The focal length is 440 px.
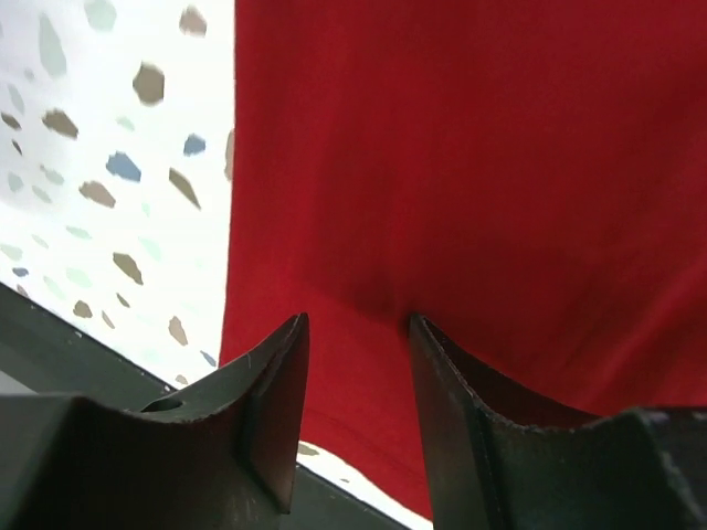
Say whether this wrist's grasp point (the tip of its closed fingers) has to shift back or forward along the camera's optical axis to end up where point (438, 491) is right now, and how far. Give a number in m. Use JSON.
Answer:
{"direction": "back", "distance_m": 0.054}

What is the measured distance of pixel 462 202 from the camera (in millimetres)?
121

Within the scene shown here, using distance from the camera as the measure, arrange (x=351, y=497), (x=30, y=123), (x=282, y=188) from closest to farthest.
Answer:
(x=282, y=188) < (x=30, y=123) < (x=351, y=497)

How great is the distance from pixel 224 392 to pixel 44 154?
0.581ft

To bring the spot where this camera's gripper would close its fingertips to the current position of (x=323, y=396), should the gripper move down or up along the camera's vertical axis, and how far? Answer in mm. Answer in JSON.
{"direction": "down", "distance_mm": 39}

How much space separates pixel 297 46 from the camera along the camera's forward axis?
118 millimetres

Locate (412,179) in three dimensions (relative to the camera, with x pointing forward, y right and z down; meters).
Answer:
(0.124, 0.014, -0.026)

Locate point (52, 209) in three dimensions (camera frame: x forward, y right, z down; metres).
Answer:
(0.212, -0.153, -0.031)

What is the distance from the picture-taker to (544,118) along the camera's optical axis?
103 millimetres

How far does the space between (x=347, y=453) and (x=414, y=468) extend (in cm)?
3.6

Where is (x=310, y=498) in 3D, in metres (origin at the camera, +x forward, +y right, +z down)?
(0.262, -0.031, 0.138)

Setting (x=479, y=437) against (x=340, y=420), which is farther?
(x=340, y=420)

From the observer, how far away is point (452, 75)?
10.5 centimetres

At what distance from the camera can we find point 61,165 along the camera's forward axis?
0.19 meters

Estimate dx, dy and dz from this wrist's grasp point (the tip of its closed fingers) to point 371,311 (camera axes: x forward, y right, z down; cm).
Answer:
(0.8, 0.5, -0.3)

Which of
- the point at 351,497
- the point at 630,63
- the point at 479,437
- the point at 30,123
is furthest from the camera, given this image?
the point at 351,497

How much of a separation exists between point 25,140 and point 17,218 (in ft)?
0.19

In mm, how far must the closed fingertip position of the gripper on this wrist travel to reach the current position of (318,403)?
72

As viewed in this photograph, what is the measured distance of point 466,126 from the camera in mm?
110

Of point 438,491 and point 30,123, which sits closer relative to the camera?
point 438,491

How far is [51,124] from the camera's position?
18.0 cm

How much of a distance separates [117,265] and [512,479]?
0.22 m

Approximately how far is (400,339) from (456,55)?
0.312 feet

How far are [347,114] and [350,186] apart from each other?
21 mm

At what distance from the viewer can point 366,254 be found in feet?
0.47

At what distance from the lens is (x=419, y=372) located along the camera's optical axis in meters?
0.12

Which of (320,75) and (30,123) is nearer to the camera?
(320,75)
